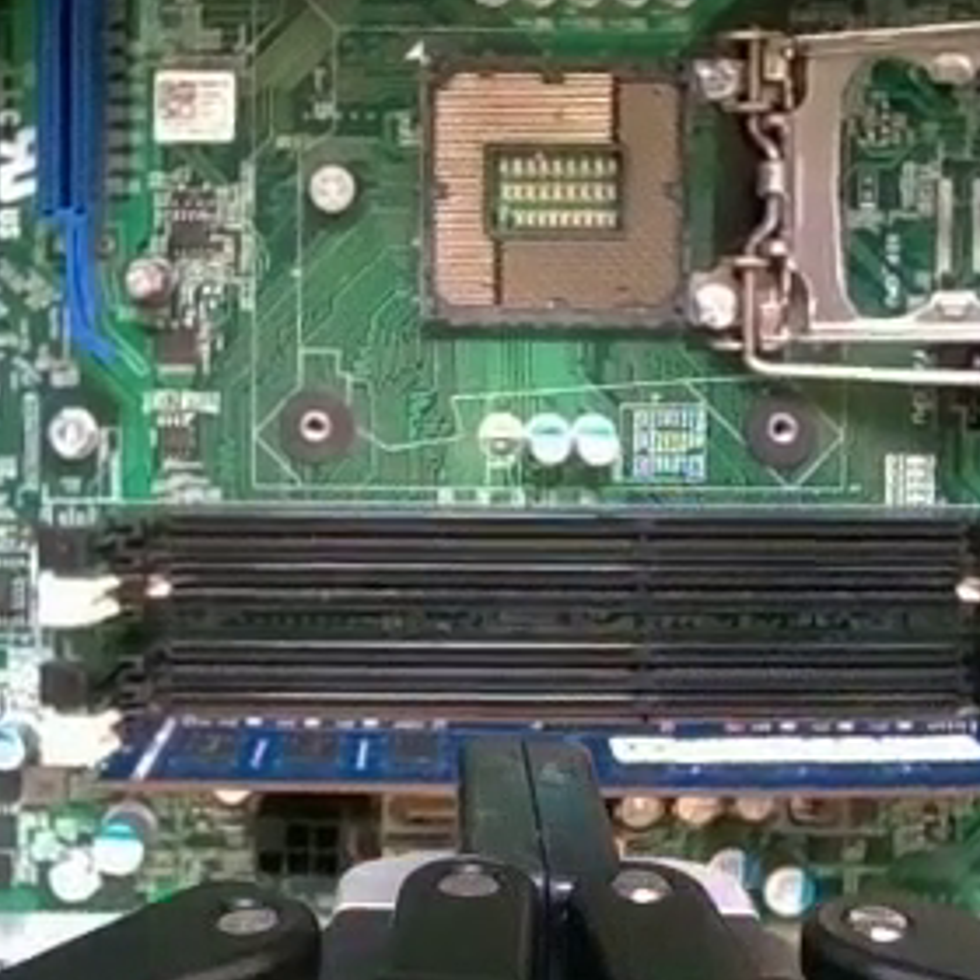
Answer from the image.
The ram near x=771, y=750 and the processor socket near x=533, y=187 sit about 9.3 cm from each other.
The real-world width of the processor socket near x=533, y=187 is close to 4.0 cm.
